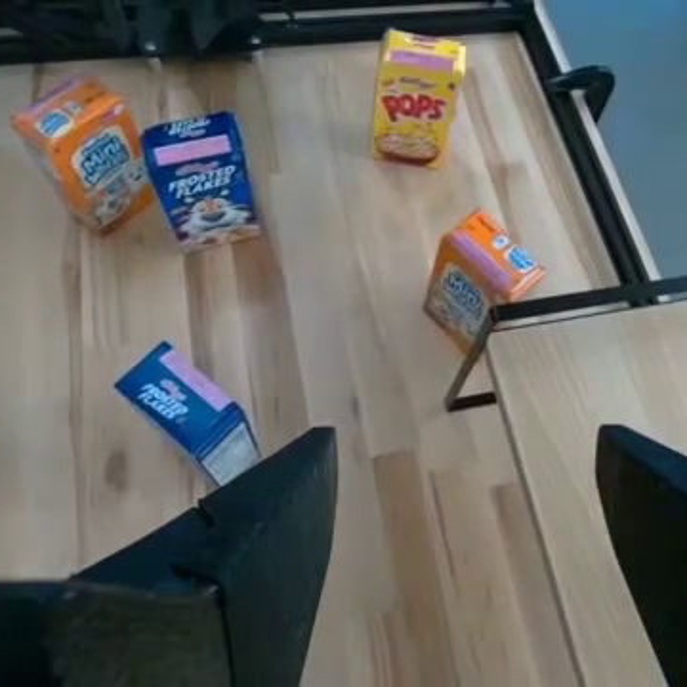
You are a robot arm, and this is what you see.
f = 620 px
How much reach is still needed along the approach axis to get level with the blue box seen at (165,388)? (in inches) Round it.
10 inches.
Relative to my gripper, is the blue box seen at (165,388) on the left or the right?
Left, no doubt.
